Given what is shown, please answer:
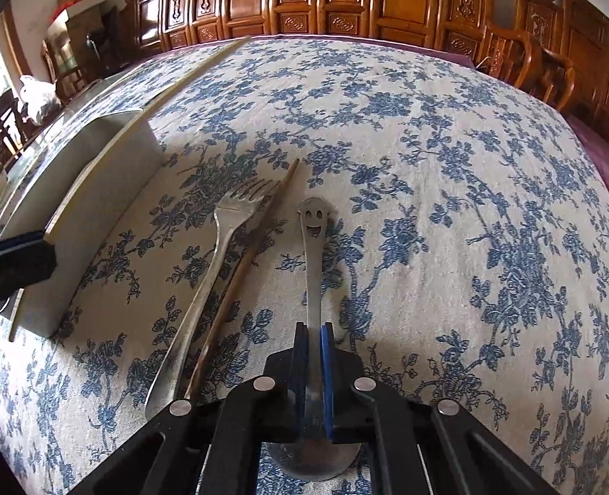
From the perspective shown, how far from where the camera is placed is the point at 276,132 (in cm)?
22.6

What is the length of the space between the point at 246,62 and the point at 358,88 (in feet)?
0.731

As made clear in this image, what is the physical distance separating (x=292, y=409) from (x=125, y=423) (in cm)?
11.6

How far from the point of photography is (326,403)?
0.069 meters

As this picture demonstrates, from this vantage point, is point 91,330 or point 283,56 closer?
point 91,330

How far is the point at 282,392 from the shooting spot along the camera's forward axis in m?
0.075

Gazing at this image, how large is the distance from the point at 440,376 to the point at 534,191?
19.8cm

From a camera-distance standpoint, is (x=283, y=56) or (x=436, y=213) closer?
(x=436, y=213)

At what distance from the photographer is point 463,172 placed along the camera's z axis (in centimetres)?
18.6

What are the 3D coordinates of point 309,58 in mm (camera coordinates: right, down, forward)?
(4, -301, 349)

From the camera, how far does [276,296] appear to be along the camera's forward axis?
140 mm

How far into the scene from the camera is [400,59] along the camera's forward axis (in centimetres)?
34.9

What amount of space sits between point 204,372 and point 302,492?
0.078 m

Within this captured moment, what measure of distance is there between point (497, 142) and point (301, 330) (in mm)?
276

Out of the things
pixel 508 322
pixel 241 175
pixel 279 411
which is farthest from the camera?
pixel 241 175

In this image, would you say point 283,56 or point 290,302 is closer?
point 290,302

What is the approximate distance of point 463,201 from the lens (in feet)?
0.557

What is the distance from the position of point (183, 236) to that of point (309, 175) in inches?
3.85

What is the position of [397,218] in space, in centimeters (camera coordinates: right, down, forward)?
(5.9, -1.9, 16.4)

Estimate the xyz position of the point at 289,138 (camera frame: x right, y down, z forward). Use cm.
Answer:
(-1.3, -9.4, 21.7)

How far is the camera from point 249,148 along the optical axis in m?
0.214

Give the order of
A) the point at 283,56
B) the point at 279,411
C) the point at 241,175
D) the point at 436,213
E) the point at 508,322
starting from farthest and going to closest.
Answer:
the point at 283,56
the point at 241,175
the point at 436,213
the point at 508,322
the point at 279,411

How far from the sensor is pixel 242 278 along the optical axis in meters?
0.147
